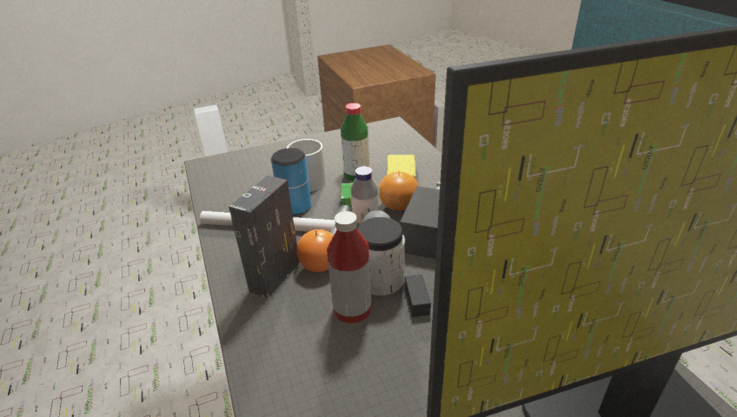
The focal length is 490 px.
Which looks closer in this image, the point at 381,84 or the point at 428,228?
the point at 428,228

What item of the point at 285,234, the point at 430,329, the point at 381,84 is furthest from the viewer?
the point at 381,84

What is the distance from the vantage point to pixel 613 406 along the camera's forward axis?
569mm

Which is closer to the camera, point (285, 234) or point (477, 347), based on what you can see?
point (477, 347)

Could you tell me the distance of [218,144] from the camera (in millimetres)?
2090

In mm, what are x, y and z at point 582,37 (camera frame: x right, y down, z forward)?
(844, -673, 1928)

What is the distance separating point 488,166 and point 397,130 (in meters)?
1.010

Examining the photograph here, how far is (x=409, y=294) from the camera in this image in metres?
0.754

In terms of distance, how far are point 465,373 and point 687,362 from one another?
5.253 feet

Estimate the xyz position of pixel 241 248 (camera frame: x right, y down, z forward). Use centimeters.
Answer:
(-19.6, 6.2, 75.3)

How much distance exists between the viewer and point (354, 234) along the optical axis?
2.208 ft

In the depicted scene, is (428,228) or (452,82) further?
(428,228)

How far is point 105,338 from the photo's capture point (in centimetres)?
178.8

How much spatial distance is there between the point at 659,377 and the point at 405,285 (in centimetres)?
36.7

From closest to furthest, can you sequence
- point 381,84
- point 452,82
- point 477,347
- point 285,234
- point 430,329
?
point 452,82, point 477,347, point 430,329, point 285,234, point 381,84

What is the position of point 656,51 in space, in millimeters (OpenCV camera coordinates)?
(167, -91, 283)

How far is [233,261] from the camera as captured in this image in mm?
874

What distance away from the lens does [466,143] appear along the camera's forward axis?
27.7 centimetres

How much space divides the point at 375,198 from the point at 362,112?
1.161 meters

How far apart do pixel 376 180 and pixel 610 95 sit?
2.638ft

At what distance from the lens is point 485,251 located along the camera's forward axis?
33.1 cm

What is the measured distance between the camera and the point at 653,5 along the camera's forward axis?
1.632 m

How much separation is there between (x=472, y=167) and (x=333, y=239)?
41.6cm
